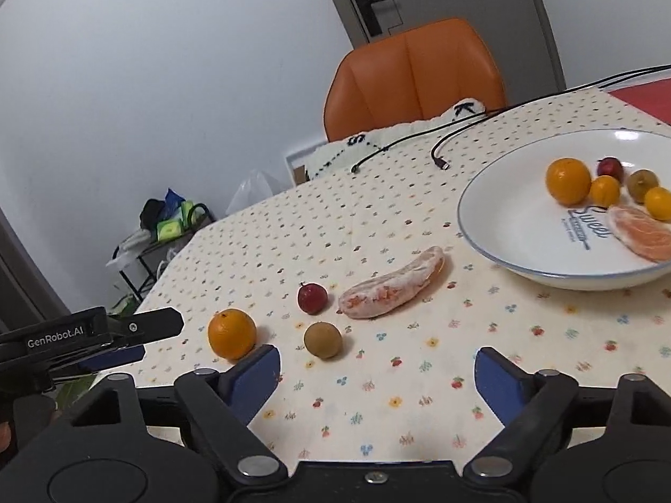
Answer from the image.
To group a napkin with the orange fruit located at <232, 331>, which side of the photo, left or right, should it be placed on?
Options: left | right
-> left
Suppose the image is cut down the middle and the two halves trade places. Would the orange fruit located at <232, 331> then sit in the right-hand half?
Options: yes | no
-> yes
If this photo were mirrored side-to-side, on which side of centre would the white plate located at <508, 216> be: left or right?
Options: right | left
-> left
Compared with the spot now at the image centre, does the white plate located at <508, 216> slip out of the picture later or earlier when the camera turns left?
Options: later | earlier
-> earlier
